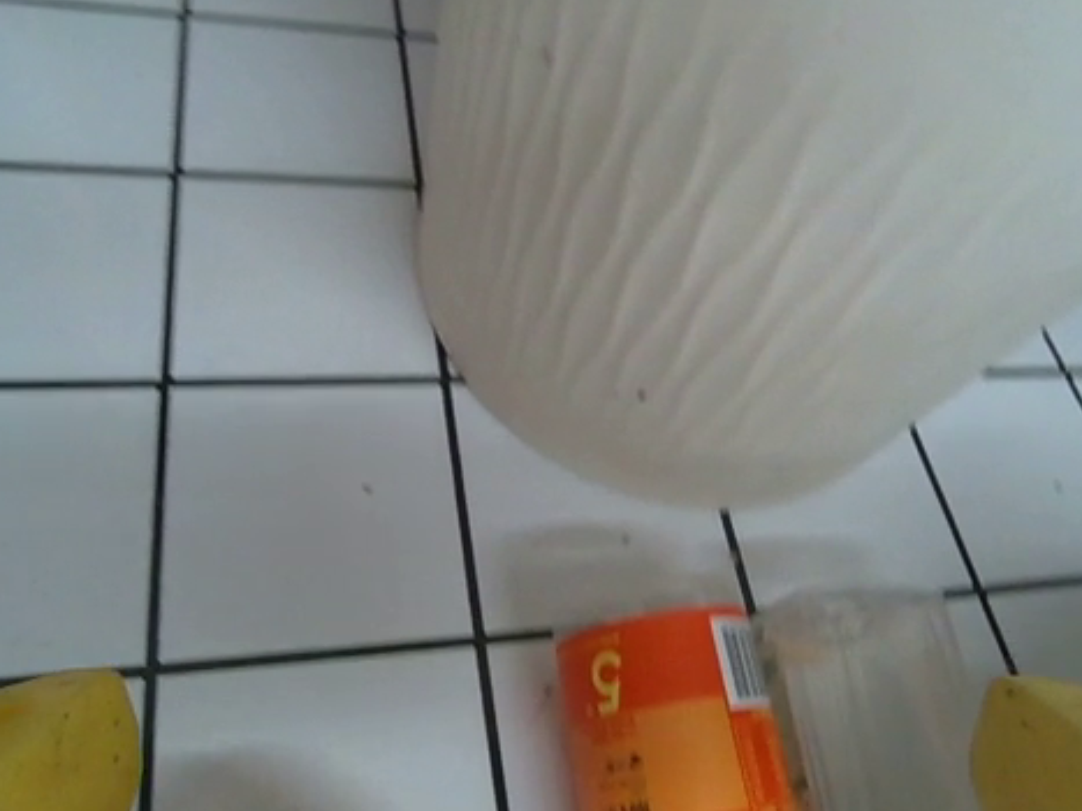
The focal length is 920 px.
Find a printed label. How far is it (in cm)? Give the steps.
Location: (689, 809)
Edge pixels: (577, 794), (780, 748)
Size in the image = √((780 − 577)² + (794 − 748)²) = 208 px
Actual size ≈ 5.6 cm
Depth = focal length × actual size / size in the image = 920 × 5.6 / 208 = 24.8 cm
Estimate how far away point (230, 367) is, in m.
0.329
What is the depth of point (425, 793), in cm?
26.9
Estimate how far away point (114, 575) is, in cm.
28.1
